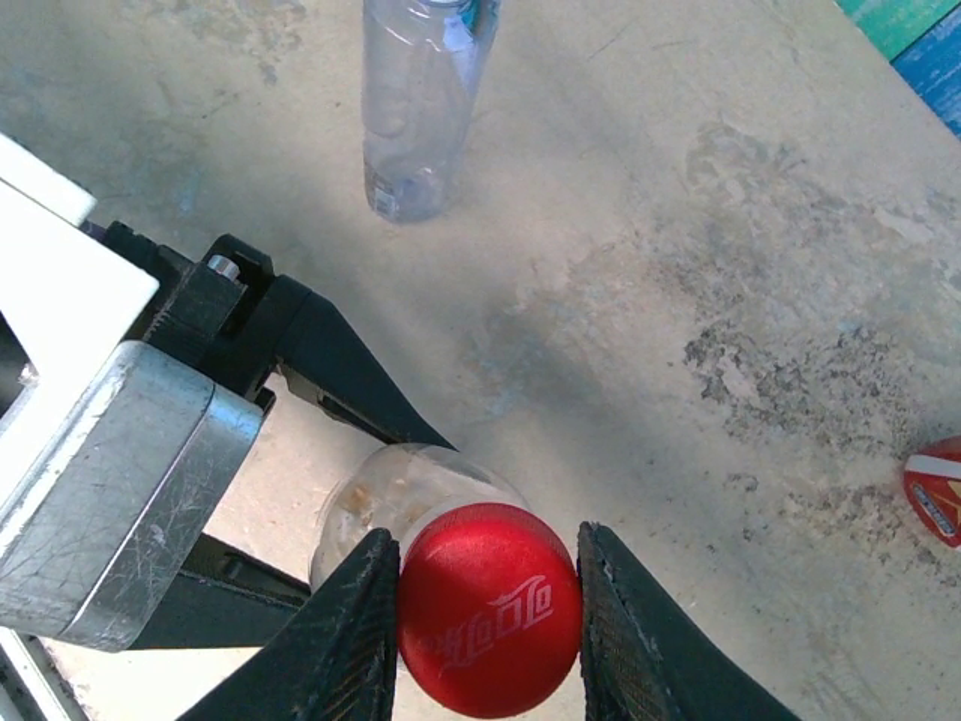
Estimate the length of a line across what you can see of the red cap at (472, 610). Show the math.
Physical size ≈ 2.7 cm
Edge pixels: (398, 610), (580, 610)
Apparent size = 580 - 398 = 182 px
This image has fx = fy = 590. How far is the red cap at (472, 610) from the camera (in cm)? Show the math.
Distance from the camera = focal length · physical size / apparent size = 590 · 2.7 / 182 = 8.8 cm
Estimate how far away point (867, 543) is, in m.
0.372
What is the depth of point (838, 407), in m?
0.393
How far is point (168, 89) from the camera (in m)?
0.366
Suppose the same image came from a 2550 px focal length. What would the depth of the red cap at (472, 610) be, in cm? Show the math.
Distance from the camera = focal length · physical size / apparent size = 2550 · 2.7 / 182 = 37.8 cm
